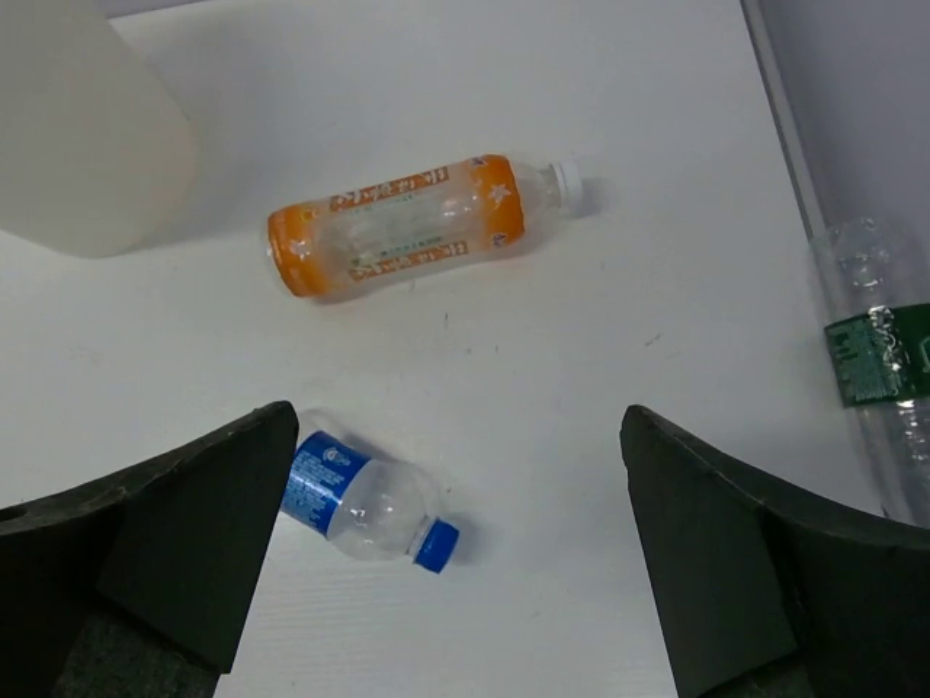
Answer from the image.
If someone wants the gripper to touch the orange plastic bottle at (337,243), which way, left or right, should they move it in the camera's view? left
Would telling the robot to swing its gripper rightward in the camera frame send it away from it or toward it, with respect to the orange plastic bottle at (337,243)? away from it
